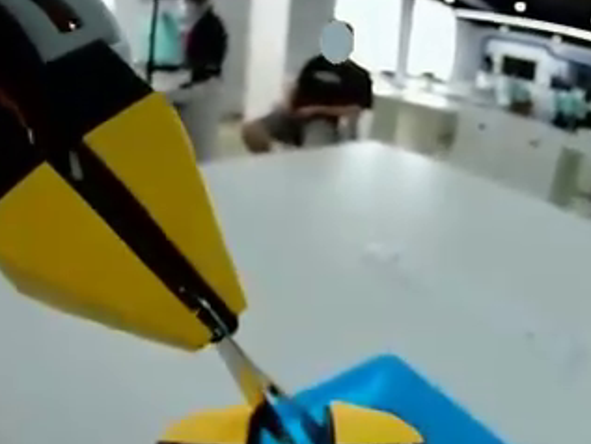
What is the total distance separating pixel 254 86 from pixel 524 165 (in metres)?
2.663

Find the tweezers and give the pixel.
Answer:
(248, 379)

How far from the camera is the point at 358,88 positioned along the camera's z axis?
224.0 cm

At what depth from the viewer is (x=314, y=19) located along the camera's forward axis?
3.617 metres

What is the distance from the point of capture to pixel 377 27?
4426 millimetres

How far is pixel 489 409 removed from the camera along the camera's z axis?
0.287 meters

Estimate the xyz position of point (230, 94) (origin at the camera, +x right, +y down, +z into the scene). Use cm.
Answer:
(-66.2, -129.5, 383.5)

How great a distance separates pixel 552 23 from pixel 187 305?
6.014 metres

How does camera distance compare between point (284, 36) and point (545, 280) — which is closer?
point (545, 280)

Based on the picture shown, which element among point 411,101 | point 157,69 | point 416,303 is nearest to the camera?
point 416,303

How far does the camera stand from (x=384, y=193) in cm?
75.6

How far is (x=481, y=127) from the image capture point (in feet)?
7.909

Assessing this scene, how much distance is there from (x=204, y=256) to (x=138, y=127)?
29 mm

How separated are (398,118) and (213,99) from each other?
1.577 m

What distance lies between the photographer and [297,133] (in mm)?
2339

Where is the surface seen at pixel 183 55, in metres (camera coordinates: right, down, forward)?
(-0.526, -0.784, 1.693)

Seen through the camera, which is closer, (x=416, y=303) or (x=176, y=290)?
(x=176, y=290)

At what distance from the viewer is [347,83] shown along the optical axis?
2223 mm
